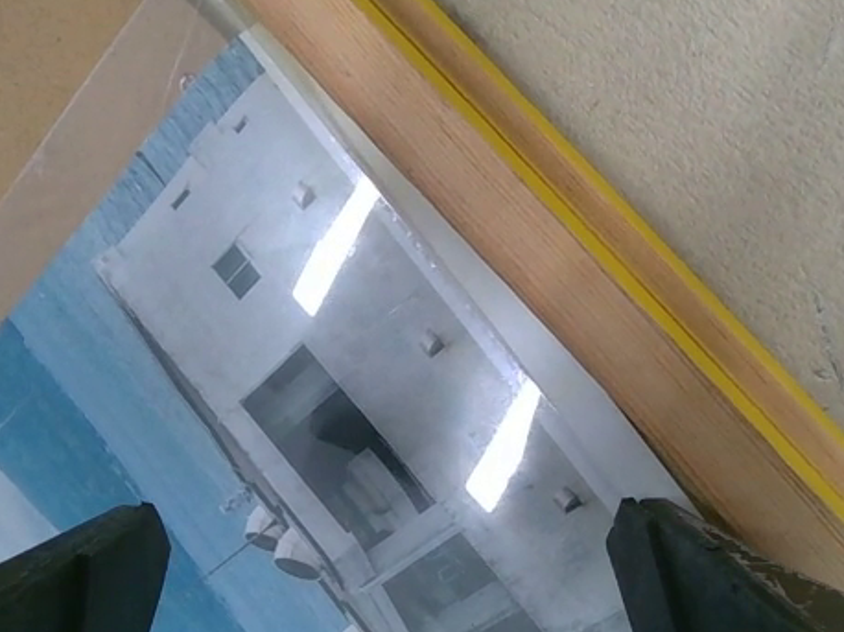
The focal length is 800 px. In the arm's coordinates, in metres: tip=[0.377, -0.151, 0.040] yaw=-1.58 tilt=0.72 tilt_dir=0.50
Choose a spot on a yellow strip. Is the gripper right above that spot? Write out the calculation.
Yellow strip: pixel (633, 284)
Where the gripper would land: (435, 485)
Offset right in the image ≈ 0.038 m
Offset up in the image ≈ 0.043 m
Image right, in the arm's axes = (cos(yaw), sin(yaw)) = (cos(-1.58), sin(-1.58)) = (-0.009, -1.000)
Image up, in the arm's axes = (-sin(yaw), cos(yaw)) = (1.000, -0.009)
Move = offset right · image right + offset up · image up = 0.038 · (-0.009, -1.000) + 0.043 · (1.000, -0.009) = (0.043, -0.038) m
New position = tip + move = (0.377, -0.151) + (0.043, -0.038) = (0.420, -0.189) m
Distance to move = √(0.043² + (-0.038)²) = 0.057 m
Lined up (within 0.02 m)? 0.057 ≥ 0.02, so no
